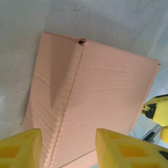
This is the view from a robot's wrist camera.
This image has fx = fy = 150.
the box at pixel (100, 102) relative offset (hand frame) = 2.7 cm to the right, 0.0 cm up and 3.6 cm forward
